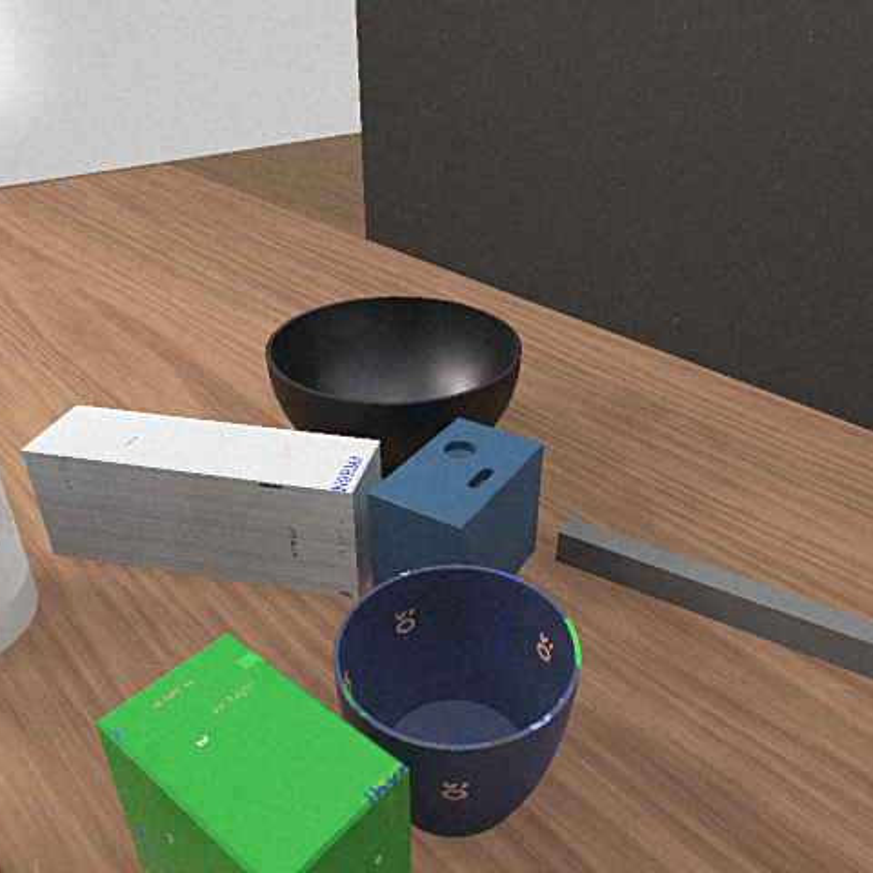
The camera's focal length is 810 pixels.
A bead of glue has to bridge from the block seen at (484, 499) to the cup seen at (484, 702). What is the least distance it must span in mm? approx. 18 mm
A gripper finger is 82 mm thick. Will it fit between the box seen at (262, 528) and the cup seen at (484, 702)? no
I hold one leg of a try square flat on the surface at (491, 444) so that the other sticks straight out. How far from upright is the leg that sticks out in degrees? approx. 0°
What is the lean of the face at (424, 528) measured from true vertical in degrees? approx. 0°
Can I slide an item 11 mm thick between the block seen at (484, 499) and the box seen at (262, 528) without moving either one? no
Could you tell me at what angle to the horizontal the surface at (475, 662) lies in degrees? approx. 74°
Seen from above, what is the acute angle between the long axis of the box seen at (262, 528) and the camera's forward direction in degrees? approx. 78°
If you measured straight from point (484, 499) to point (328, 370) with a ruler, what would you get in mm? approx. 165 mm
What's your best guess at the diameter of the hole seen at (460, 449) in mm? approx. 12 mm
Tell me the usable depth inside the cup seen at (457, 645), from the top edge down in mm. approx. 47 mm
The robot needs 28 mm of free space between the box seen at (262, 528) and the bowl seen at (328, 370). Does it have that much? no
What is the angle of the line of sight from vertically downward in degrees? approx. 59°
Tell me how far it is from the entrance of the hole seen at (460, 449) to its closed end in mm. approx. 4 mm
